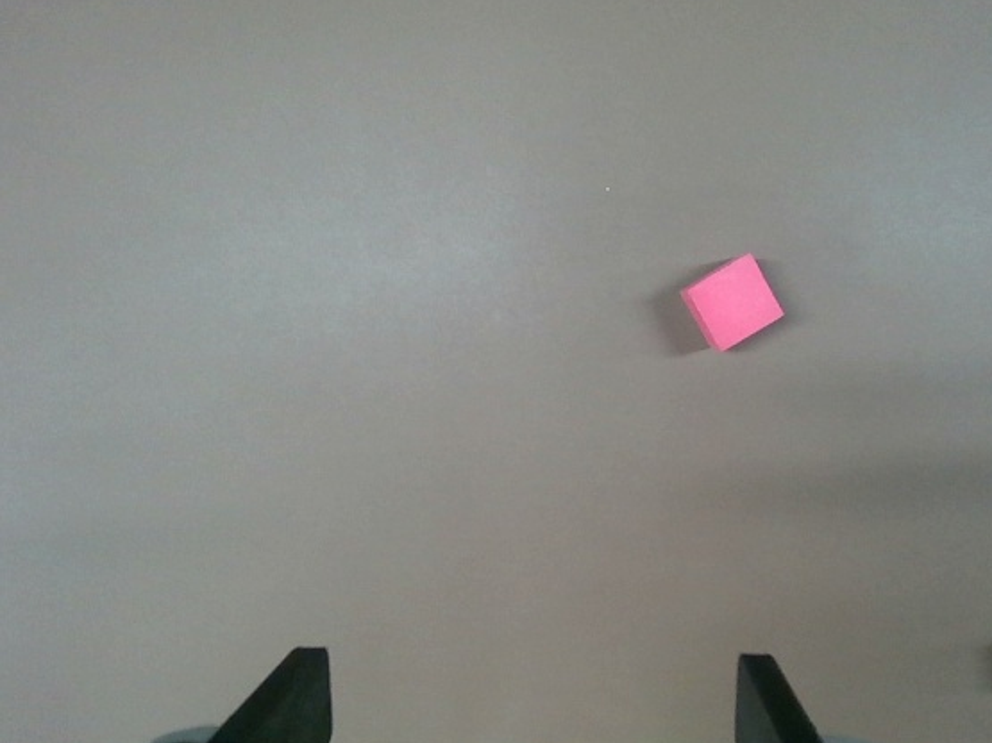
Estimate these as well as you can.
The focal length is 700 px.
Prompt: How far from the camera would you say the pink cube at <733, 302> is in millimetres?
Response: about 568 millimetres

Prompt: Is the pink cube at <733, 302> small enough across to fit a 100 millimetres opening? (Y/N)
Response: Y

